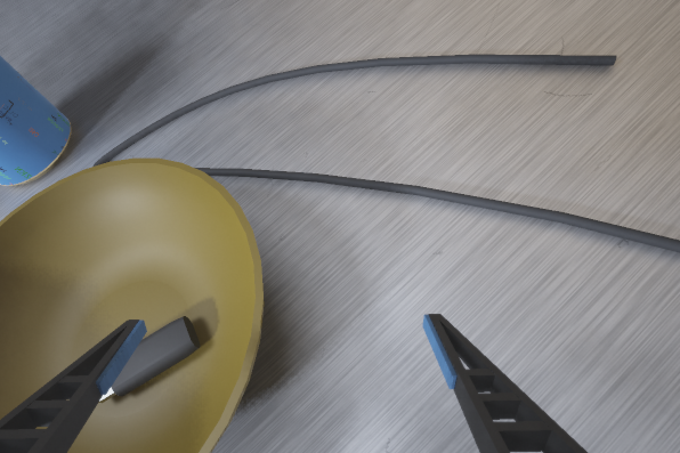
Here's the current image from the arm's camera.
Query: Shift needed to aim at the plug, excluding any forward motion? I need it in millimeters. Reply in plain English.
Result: Relative to where the gripper currently aims, the plug lies 60 millimetres left and 46 millimetres down.
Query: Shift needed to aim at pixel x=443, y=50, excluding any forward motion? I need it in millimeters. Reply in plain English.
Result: Relative to where the gripper currently aims, pixel x=443, y=50 lies 83 millimetres right and 73 millimetres up.
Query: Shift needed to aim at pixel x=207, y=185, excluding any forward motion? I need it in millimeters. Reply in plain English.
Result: Relative to where the gripper currently aims, pixel x=207, y=185 lies 38 millimetres left and 19 millimetres up.
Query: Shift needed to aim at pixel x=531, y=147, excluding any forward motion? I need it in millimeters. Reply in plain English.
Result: Relative to where the gripper currently aims, pixel x=531, y=147 lies 110 millimetres right and 31 millimetres up.
